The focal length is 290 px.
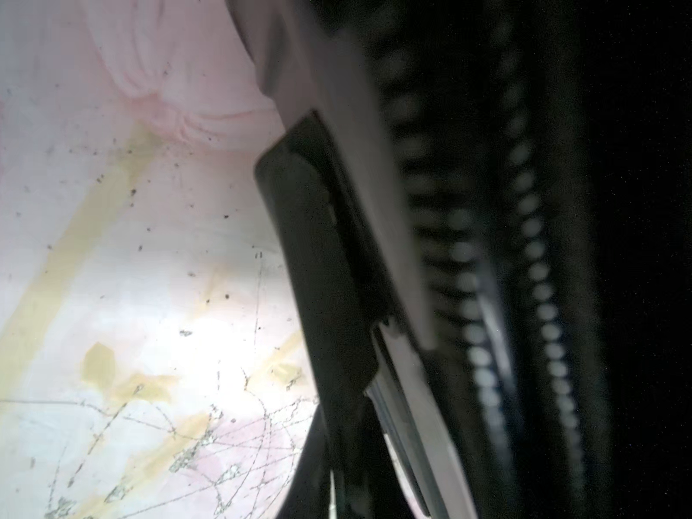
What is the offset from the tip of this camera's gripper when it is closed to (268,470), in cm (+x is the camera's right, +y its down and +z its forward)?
(-4.2, 5.7, 6.1)

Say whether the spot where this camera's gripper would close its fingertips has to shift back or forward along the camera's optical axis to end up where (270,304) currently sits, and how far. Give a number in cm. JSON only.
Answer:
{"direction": "forward", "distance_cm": 4.3}

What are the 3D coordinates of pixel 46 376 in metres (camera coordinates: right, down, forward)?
(-0.117, 0.043, 0.115)

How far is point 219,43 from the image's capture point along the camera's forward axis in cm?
11.0

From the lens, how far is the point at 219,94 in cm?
11.4

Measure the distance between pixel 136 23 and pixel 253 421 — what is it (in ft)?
0.54

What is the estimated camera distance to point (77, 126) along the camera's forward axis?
4.01 inches

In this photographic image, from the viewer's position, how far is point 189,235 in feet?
0.40

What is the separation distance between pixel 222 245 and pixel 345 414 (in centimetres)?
8.7

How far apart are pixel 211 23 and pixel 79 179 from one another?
0.238 ft

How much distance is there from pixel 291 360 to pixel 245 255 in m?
0.06

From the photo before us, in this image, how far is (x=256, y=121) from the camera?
12.0cm

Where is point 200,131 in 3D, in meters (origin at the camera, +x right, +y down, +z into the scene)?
(-0.057, -0.048, 0.114)

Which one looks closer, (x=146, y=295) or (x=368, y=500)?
(x=368, y=500)

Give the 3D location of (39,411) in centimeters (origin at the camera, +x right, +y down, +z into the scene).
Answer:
(-12.2, 5.7, 11.7)

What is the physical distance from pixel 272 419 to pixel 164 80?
0.492ft

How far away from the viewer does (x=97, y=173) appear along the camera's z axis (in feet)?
0.35

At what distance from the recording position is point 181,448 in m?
0.14

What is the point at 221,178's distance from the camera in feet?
0.40

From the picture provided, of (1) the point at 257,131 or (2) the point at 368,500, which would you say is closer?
(2) the point at 368,500

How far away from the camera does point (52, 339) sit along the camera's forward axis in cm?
11.3

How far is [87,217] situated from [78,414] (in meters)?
0.08

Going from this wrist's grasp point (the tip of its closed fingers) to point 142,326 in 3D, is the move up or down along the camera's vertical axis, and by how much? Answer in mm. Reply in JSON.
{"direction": "up", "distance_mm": 23}

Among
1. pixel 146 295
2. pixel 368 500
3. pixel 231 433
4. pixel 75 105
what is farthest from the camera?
pixel 231 433

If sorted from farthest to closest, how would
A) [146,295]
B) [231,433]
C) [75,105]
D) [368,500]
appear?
[231,433], [146,295], [75,105], [368,500]

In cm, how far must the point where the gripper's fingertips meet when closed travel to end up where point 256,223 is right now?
8.2

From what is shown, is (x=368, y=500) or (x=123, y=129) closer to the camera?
(x=368, y=500)
